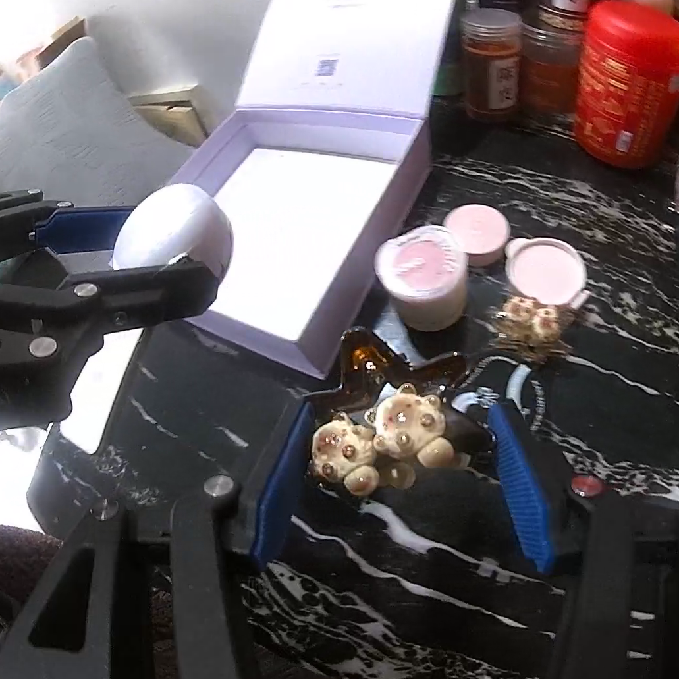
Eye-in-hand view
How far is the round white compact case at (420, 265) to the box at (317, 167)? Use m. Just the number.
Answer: 0.210
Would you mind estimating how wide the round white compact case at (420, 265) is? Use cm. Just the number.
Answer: 5.3
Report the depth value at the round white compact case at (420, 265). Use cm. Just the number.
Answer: 25.1
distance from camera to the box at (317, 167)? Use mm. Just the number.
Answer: 397
